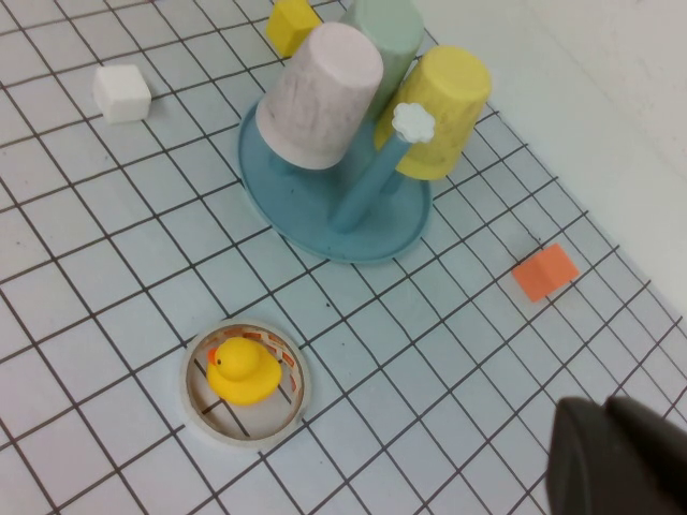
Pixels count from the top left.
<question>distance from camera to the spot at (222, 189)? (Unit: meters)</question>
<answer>0.533 meters</answer>
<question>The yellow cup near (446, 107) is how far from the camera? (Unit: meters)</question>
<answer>0.483 meters</answer>
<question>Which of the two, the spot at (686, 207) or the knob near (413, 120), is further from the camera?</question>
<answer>the spot at (686, 207)</answer>
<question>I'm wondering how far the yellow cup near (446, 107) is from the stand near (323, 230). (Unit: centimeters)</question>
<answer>14.3 centimeters</answer>
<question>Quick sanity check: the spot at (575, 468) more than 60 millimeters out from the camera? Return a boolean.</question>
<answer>true</answer>
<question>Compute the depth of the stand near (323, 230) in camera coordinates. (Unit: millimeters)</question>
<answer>550 millimeters</answer>
